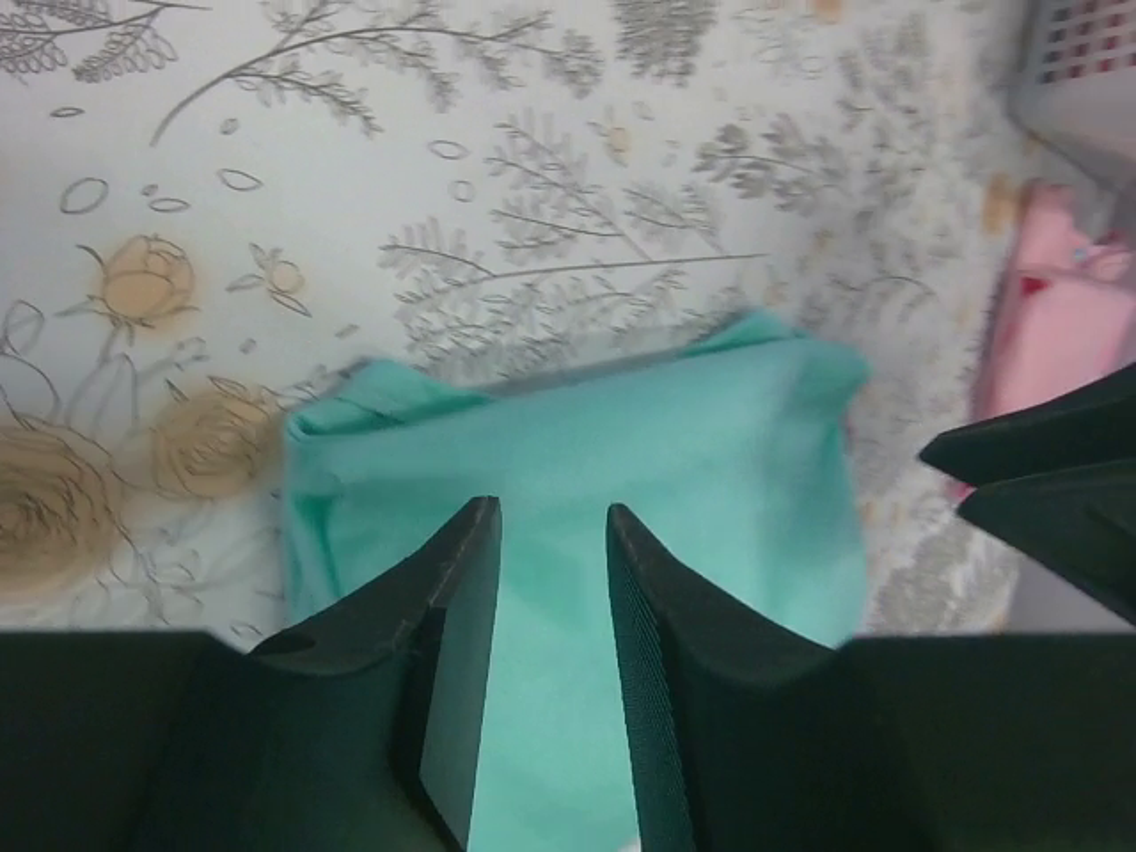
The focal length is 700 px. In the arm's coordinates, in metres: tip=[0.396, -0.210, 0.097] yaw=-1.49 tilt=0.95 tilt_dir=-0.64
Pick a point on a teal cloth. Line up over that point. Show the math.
Teal cloth: pixel (719, 439)
Where the gripper would land: (432, 473)
Gap right in the picture ≈ 0.113 m
Gap up in the picture ≈ -0.006 m (as if seen from straight overhead; perspective puts the point's pixel above the landing spot)
Picture right, in the arm's axes = (cos(yaw), sin(yaw)) = (cos(-1.49), sin(-1.49)) = (0.081, -0.997)
Picture up, in the arm's axes = (-sin(yaw), cos(yaw)) = (0.997, 0.081)
Move = gap right · picture right + gap up · picture up = 0.113 · (0.081, -0.997) + (-0.006) · (0.997, 0.081) = (0.003, -0.113) m
New position = tip + move = (0.396, -0.210) + (0.003, -0.113) = (0.399, -0.323) m
Distance to move = √(0.003² + (-0.113)²) = 0.113 m
Lined up before the move (within 0.02 m)? 0.113 ≥ 0.02, so no
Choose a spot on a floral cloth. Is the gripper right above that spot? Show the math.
Floral cloth: pixel (258, 196)
Where the gripper would land: (432, 473)
Gap right in the picture ≈ -0.032 m
Gap up in the picture ≈ 0.068 m
Picture right, in the arm's axes = (cos(yaw), sin(yaw)) = (cos(-1.49), sin(-1.49)) = (0.081, -0.997)
Picture up, in the arm's axes = (-sin(yaw), cos(yaw)) = (0.997, 0.081)
Move = gap right · picture right + gap up · picture up = -0.032 · (0.081, -0.997) + 0.068 · (0.997, 0.081) = (0.065, 0.037) m
New position = tip + move = (0.396, -0.210) + (0.065, 0.037) = (0.461, -0.173) m
Distance to move = √(0.065² + 0.037²) = 0.075 m
Lined up (within 0.02 m)? 0.075 ≥ 0.02, so no
